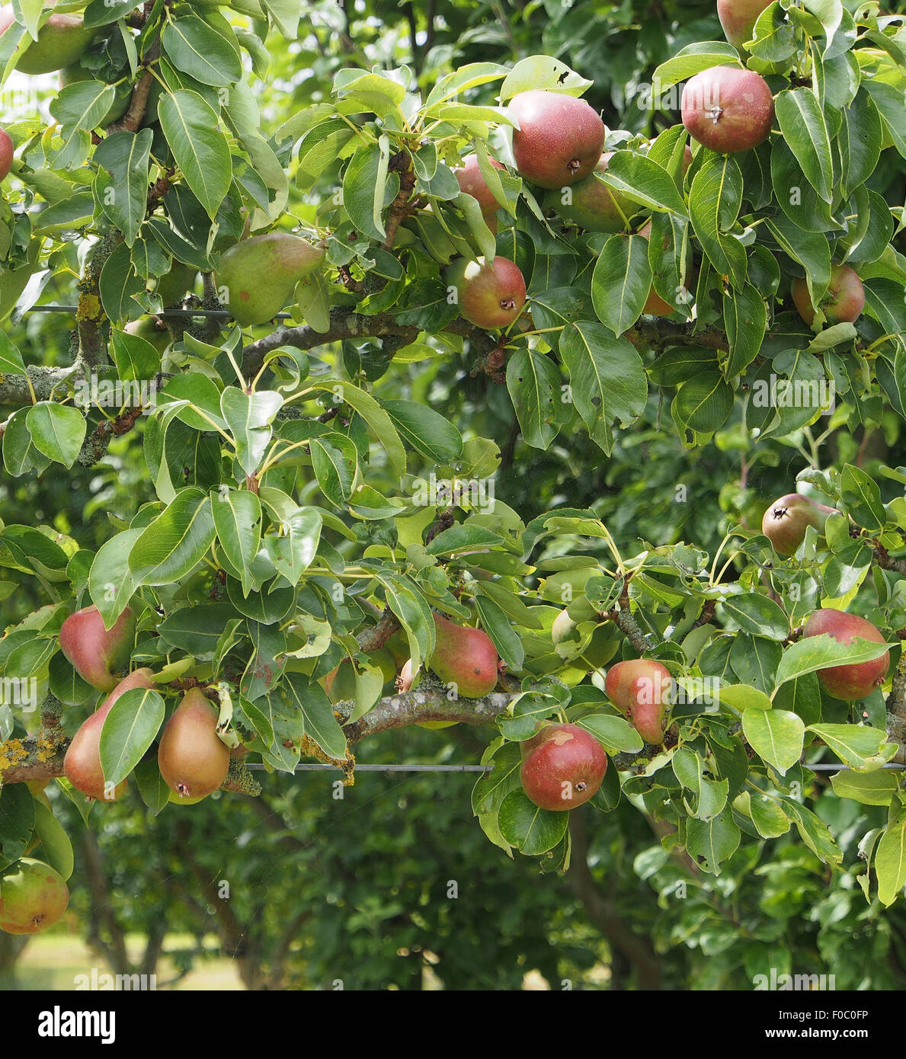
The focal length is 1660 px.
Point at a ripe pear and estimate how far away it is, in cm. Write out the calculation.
Pixel: (90, 744)
Edges: (81, 791), (136, 670)
Size in the image = sqrt((136 - 81)**2 + (791 - 670)**2) = 133 px
Physical size ~ 9.6 cm
Distance = focal length * physical size / size in the image = 1660 * 9.6 / 133 = 119.8 cm
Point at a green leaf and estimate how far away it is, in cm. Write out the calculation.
Pixel: (603, 379)
Edges: (584, 321), (612, 450)
Size in the image = sqrt((612 - 584)**2 + (450 - 321)**2) = 132 px
Physical size ~ 10.4 cm
Distance = focal length * physical size / size in the image = 1660 * 10.4 / 132 = 130.8 cm
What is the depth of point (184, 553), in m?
1.096
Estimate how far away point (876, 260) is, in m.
1.352
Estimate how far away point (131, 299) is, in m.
1.282
